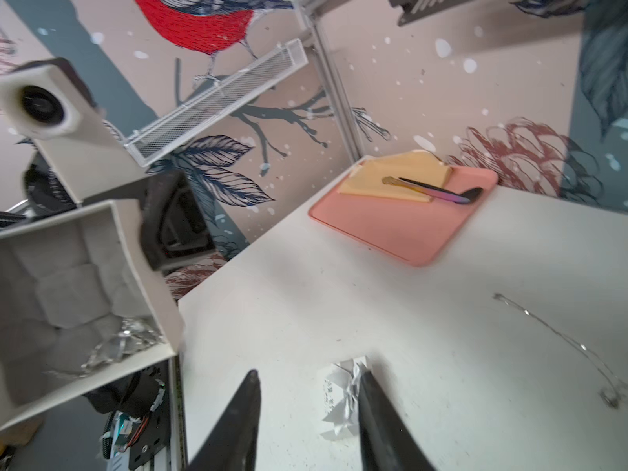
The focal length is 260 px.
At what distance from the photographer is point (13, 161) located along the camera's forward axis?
52.9 cm

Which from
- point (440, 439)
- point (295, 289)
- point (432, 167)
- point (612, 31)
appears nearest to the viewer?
point (440, 439)

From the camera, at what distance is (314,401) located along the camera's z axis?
38.6 centimetres

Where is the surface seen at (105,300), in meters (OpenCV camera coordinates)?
(-0.100, 0.029, 0.125)

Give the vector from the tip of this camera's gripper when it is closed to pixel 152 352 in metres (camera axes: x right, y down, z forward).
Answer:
(-0.078, 0.004, 0.034)

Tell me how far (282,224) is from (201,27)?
486mm

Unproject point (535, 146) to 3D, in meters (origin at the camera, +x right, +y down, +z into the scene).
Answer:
(0.382, -0.143, 0.464)

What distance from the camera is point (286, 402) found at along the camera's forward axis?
1.319ft

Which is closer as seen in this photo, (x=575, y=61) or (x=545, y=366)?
(x=545, y=366)

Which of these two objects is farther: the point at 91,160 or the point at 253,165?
the point at 253,165

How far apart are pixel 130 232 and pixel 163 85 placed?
2.109 ft

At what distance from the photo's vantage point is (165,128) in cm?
59.2

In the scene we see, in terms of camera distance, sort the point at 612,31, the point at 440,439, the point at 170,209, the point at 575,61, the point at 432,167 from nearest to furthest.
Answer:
1. the point at 170,209
2. the point at 440,439
3. the point at 612,31
4. the point at 575,61
5. the point at 432,167

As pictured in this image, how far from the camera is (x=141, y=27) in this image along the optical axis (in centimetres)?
55.6

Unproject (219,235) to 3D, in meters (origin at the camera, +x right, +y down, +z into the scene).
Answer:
(-0.284, -0.001, 0.789)

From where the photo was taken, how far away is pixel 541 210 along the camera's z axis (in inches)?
17.46

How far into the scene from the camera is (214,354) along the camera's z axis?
535 millimetres

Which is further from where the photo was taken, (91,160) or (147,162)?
(147,162)

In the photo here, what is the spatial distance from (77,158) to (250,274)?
0.517 meters

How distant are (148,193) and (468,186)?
0.570 metres

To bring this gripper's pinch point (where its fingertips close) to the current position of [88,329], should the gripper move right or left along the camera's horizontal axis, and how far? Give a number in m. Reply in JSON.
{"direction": "left", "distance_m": 0.106}

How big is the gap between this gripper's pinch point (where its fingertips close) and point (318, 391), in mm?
338

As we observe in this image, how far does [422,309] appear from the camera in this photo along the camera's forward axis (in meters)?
0.414

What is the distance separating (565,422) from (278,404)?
340mm

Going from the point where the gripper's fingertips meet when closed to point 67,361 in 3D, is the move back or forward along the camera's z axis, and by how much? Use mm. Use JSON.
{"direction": "forward", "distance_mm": 25}

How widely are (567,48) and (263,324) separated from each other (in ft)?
2.050

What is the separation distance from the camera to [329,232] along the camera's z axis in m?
0.648
